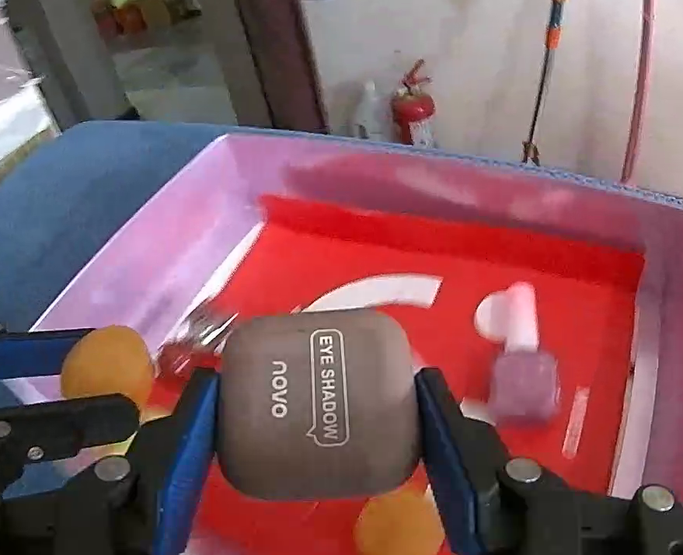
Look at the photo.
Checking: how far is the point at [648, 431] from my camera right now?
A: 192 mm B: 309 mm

A

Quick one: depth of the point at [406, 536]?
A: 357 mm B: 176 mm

B

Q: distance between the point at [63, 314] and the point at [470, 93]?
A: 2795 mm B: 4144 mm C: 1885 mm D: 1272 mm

D

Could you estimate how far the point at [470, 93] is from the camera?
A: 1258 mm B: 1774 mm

A

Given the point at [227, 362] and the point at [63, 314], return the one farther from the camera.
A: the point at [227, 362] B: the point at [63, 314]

B

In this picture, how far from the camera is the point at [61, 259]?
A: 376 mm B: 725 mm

A

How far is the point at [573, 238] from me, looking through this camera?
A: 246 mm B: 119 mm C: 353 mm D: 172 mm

A

